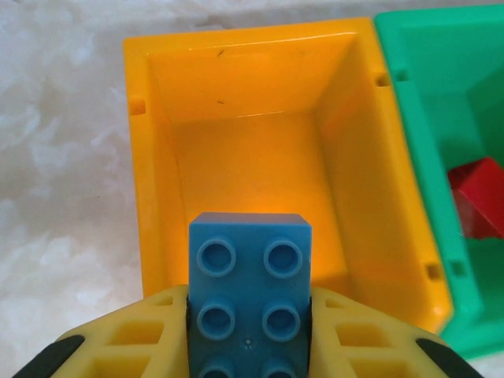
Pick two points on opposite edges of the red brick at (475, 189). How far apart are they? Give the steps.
Actual span ≈ 4.9 cm
Edge pixels: (475, 161), (475, 239)
Span in the image = 239 − 161 = 78 px
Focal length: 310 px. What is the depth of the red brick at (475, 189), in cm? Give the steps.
Distance = focal length × actual span / span in the image = 310 × 4.9 / 78 = 19.5 cm
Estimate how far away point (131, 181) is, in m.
0.204
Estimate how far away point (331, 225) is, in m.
0.206
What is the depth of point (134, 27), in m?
0.226
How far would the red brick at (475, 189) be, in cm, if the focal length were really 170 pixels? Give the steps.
Distance = focal length × actual span / span in the image = 170 × 4.9 / 78 = 10.7 cm
